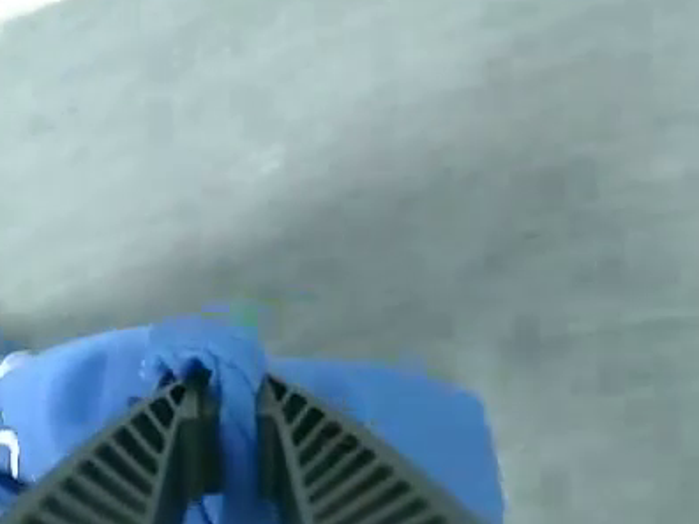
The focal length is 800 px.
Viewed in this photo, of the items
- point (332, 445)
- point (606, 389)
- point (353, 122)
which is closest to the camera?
point (332, 445)

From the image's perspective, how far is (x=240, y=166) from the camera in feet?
1.137

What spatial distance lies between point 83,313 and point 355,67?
0.160m

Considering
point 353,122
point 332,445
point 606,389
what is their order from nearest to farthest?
point 332,445
point 606,389
point 353,122

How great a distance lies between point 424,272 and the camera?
0.323m

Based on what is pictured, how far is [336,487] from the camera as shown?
0.102m

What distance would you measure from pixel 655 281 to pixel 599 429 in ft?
0.196

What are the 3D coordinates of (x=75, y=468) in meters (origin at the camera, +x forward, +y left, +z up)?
(0.101, 0.035, -0.027)

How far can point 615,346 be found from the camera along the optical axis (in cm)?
30.6

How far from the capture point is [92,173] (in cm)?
35.7

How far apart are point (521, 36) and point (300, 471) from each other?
0.917 feet

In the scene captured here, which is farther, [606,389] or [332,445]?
[606,389]

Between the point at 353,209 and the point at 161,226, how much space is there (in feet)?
0.279

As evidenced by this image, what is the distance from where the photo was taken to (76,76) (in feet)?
1.221

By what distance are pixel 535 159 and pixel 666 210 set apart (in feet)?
0.170

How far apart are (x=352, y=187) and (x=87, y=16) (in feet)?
0.532

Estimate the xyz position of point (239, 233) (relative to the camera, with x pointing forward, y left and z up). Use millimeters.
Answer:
(339, 47, 12)

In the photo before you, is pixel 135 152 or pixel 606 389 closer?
pixel 606 389

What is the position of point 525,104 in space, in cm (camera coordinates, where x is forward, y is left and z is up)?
(33.5, -7.2, 6.4)

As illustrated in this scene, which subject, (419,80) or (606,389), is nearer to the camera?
(606,389)

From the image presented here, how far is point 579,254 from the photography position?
0.316m

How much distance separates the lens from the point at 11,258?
351 mm

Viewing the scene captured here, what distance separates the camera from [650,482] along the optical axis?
0.291m
